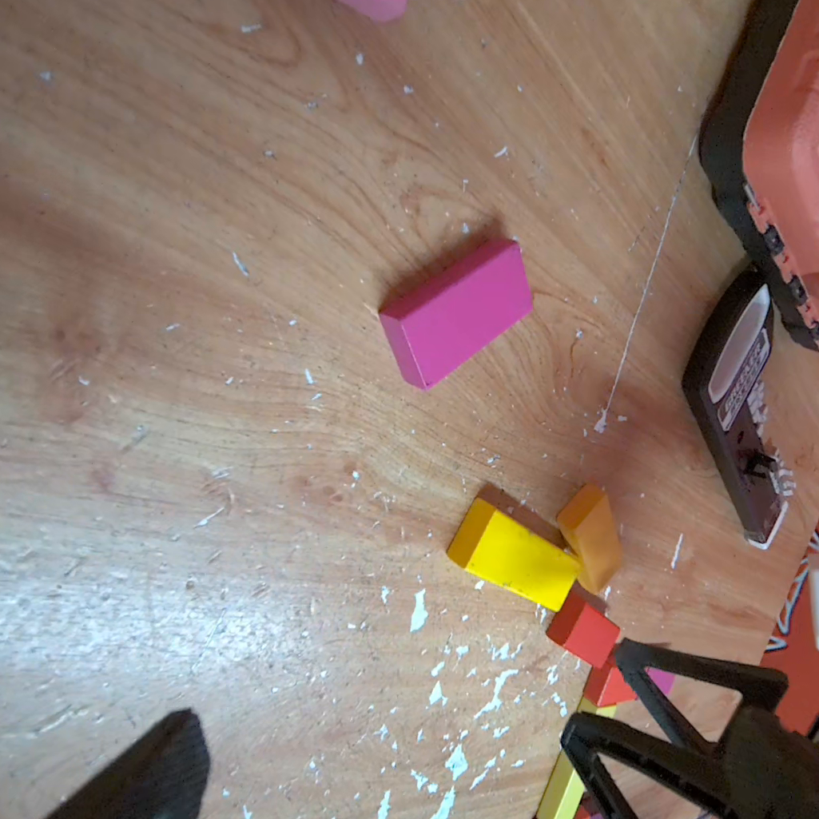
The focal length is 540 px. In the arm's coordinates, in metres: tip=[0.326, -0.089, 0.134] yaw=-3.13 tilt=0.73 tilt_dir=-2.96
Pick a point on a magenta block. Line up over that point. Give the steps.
Magenta block: pixel (469, 303)
Going straight down, the gripper lands at: (231, 501)
Gap right in the picture ≈ 0.090 m
Gap up in the picture ≈ 0.054 m
Picture right, in the arm's axes = (cos(yaw), sin(yaw)) = (cos(-3.13), sin(-3.13)) = (-1.000, -0.012)
Picture up, in the arm's axes = (-sin(yaw), cos(yaw)) = (0.012, -1.000)
Move = gap right × picture right + gap up × picture up = 0.090 × (-1.000, -0.012) + 0.054 × (0.012, -1.000) = (-0.089, -0.055) m
New position = tip + move = (0.326, -0.089) + (-0.089, -0.055) = (0.237, -0.144) m
Length of the move = √((-0.089)² + (-0.055)²) = 0.105 m
Lined up to begin with (within 0.02 m)? 0.105 ≥ 0.02, so no
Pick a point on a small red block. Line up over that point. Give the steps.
Small red block: pixel (581, 630)
Going straight down, the gripper lands at: (231, 501)
Gap right in the picture ≈ 0.181 m
Gap up in the picture ≈ -0.137 m
Picture right, in the arm's axes = (cos(yaw), sin(yaw)) = (cos(-3.13), sin(-3.13)) = (-1.000, -0.012)
Picture up, in the arm's axes = (-sin(yaw), cos(yaw)) = (0.012, -1.000)
Move = gap right × picture right + gap up × picture up = 0.181 × (-1.000, -0.012) + (-0.137) × (0.012, -1.000) = (-0.183, 0.135) m
New position = tip + move = (0.326, -0.089) + (-0.183, 0.135) = (0.143, 0.046) m
Length of the move = √((-0.183)² + 0.135²) = 0.227 m
Lined up to begin with (within 0.02 m)? 0.227 ≥ 0.02, so no
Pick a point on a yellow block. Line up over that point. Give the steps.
Yellow block: pixel (495, 546)
Going straight down, the gripper lands at: (231, 501)
Gap right in the picture ≈ 0.106 m
Gap up in the picture ≈ -0.052 m
Picture right, in the arm's axes = (cos(yaw), sin(yaw)) = (cos(-3.13), sin(-3.13)) = (-1.000, -0.012)
Picture up, in the arm's axes = (-sin(yaw), cos(yaw)) = (0.012, -1.000)
Move = gap right × picture right + gap up × picture up = 0.106 × (-1.000, -0.012) + (-0.052) × (0.012, -1.000) = (-0.107, 0.051) m
New position = tip + move = (0.326, -0.089) + (-0.107, 0.051) = (0.219, -0.038) m
Length of the move = √((-0.107)² + 0.051²) = 0.119 m
Lined up to begin with (within 0.02 m)? 0.119 ≥ 0.02, so no
